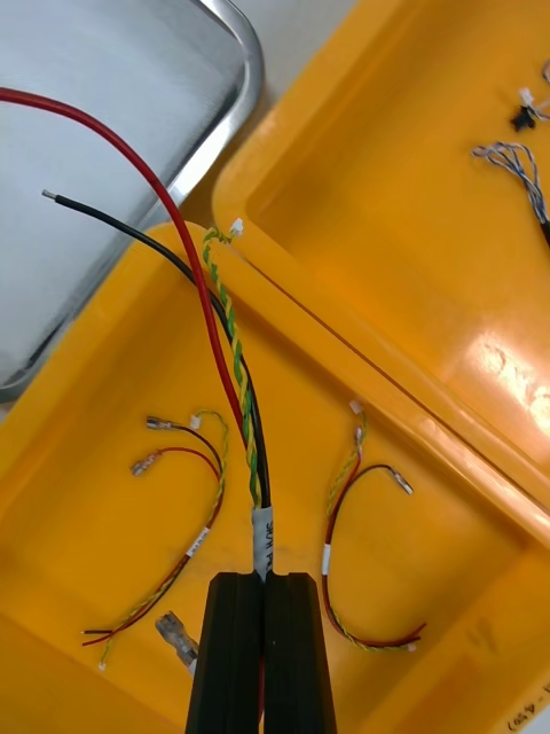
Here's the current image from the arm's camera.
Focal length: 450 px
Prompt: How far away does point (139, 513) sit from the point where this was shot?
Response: 29.8cm.

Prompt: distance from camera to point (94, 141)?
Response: 26.1cm.

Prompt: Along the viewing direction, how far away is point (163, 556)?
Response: 30.3cm.

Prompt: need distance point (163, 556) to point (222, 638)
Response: 24.1cm.

